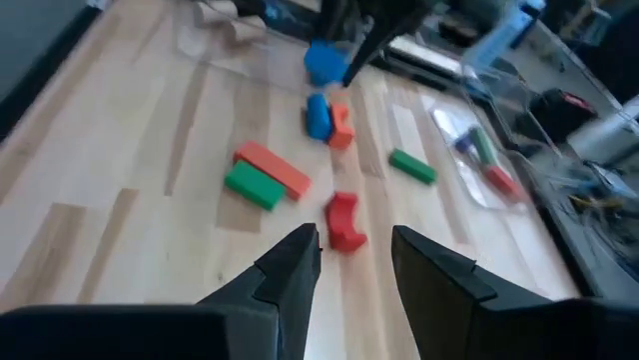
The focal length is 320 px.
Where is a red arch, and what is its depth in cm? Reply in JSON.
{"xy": [343, 220], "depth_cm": 36.5}
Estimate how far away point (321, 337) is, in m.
0.291
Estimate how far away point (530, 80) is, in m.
3.633
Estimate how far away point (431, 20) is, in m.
0.246
